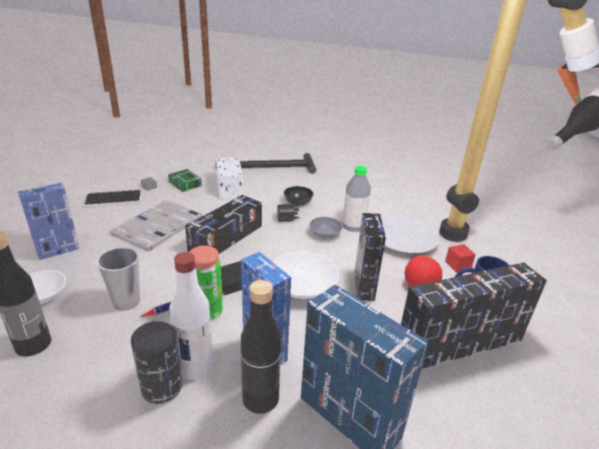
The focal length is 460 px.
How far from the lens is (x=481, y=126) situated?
1019 millimetres

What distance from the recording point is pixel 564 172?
1.564 m

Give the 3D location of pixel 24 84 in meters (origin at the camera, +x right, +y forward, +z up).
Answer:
(-1.311, 2.163, 0.669)

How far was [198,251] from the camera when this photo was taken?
0.838 m

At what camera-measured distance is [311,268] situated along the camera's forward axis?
40.32 inches

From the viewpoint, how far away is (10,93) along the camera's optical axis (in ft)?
6.649

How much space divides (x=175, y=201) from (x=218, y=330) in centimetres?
52.2

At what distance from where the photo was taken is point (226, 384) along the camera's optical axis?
30.02 inches

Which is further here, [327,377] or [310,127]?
[310,127]

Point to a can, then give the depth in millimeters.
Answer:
[157, 361], 671 millimeters

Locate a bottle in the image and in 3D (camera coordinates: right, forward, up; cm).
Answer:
(16, 298), at (-45.4, 72.7, -11.9)

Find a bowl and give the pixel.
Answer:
(298, 194)

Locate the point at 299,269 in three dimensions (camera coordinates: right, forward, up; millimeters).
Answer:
(1, 1025, -100)

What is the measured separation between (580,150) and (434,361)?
134.6 centimetres

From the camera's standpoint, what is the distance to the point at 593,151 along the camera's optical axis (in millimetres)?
1744

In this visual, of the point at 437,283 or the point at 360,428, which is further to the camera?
the point at 437,283

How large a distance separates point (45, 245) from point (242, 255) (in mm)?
438

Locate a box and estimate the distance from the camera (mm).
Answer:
(225, 224), 1055 mm

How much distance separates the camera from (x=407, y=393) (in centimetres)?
61.2

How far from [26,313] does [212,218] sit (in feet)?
1.425

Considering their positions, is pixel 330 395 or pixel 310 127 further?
pixel 310 127
